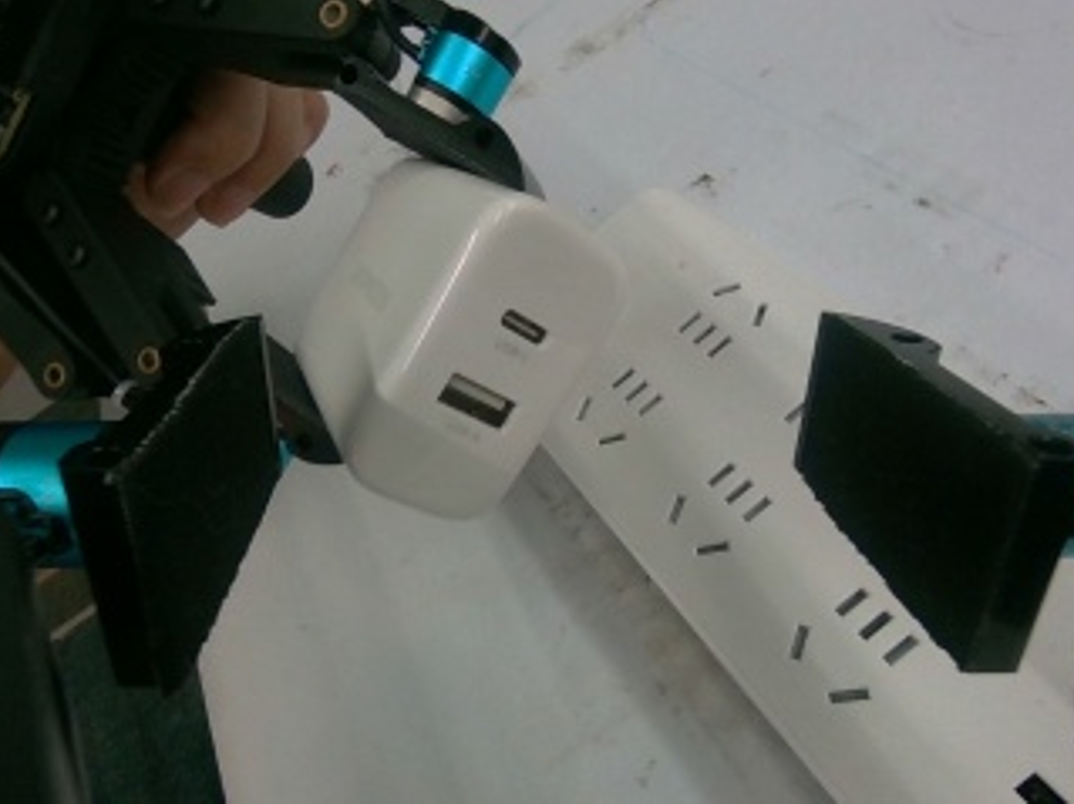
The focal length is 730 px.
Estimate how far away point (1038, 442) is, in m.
0.07
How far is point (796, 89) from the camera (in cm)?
27.5
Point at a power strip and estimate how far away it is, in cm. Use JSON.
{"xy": [742, 502], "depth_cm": 17.7}
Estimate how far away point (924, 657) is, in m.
0.14
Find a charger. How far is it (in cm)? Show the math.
Location: (459, 358)
Endpoints: (370, 488), (528, 195)
Apparent size = sqrt((528 - 370)^2 + (488 - 195)^2) = 333 px
Physical size ≈ 5.4 cm
Depth = focal length * physical size / apparent size = 730 * 5.4 / 333 = 11.8 cm
